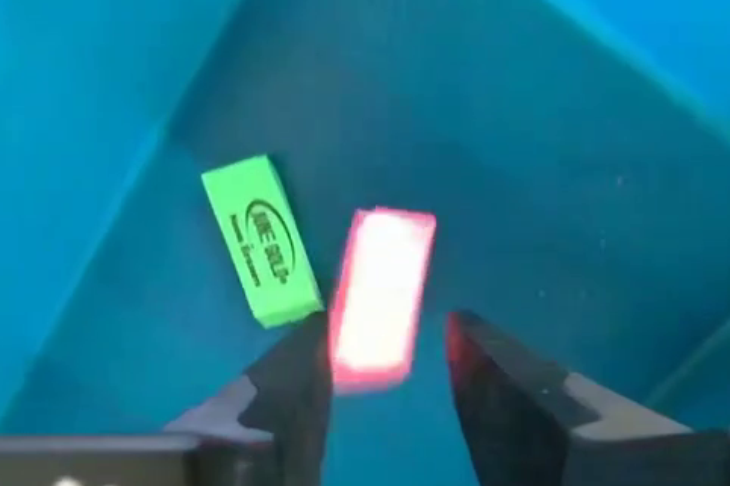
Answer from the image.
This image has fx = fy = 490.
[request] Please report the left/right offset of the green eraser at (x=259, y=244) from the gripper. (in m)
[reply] left by 0.036 m
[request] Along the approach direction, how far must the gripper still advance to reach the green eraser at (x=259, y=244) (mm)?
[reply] approx. 35 mm
